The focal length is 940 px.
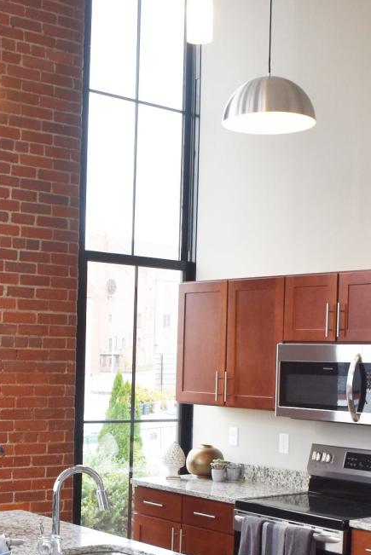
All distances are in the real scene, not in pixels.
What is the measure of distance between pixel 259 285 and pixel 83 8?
76.5 inches

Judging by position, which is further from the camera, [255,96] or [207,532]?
[207,532]

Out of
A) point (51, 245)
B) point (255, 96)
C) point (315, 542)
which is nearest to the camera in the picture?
point (255, 96)

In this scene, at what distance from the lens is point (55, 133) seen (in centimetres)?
553

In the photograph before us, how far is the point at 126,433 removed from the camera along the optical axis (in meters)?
5.86

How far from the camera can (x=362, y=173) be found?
5.26m

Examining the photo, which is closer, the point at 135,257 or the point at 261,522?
the point at 261,522

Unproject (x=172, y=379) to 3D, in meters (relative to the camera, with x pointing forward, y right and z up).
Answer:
(6.10, -0.08, -0.66)

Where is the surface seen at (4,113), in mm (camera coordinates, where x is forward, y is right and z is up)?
(5311, -1004, 899)

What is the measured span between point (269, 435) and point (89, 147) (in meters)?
2.07

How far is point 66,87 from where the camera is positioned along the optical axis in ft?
18.4

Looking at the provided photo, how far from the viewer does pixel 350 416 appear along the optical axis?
4672mm

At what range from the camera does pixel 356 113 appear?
5323mm

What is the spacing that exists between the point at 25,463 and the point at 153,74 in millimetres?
2647

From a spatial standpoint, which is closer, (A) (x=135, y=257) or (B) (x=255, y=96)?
(B) (x=255, y=96)

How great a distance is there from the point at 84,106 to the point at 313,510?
2830mm

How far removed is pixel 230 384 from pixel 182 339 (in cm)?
52

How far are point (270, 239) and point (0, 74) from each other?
6.03 ft

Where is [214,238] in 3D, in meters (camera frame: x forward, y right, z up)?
(6.18, 0.18, 0.24)

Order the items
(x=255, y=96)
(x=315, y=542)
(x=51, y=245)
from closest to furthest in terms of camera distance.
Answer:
(x=255, y=96) → (x=315, y=542) → (x=51, y=245)

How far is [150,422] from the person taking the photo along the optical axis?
19.6 ft

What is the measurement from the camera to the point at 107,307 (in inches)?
230

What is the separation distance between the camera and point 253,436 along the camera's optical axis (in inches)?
226
